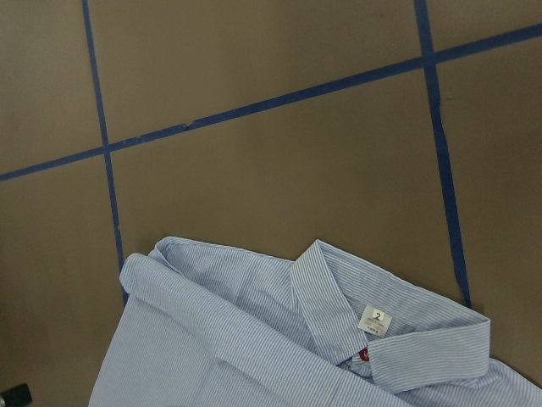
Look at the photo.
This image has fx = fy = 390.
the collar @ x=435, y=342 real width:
9 cm
